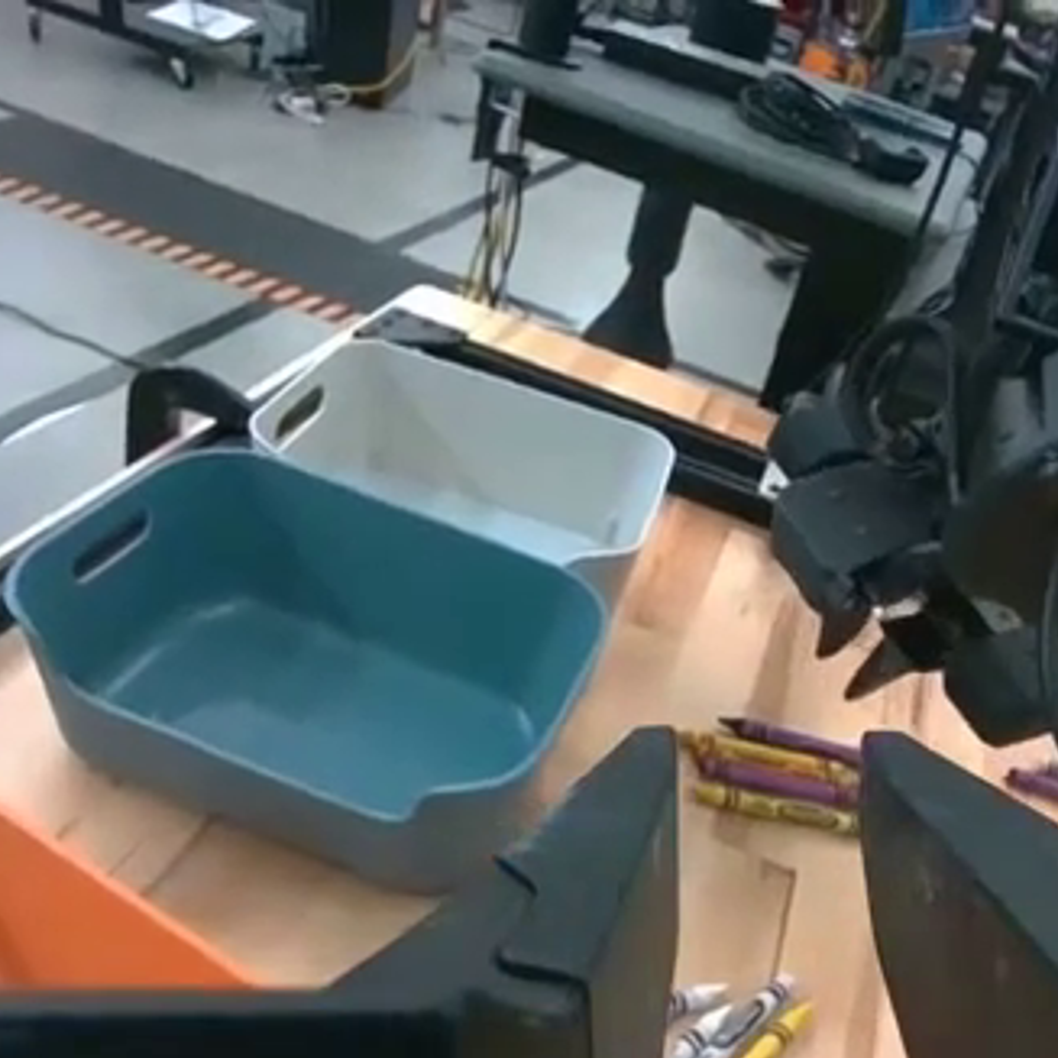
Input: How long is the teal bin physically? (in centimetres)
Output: 21.8 centimetres
